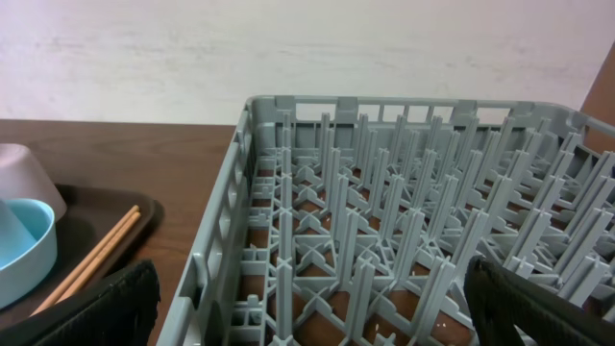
(1) Should an alarm that triggers when the cup seen at <26, 183> is left of the gripper in the camera view stay silent?
Solution: No
(2) Seen from the camera, would moving rightward make the gripper's sideways miss of the cup seen at <26, 183> worse?
Solution: Yes
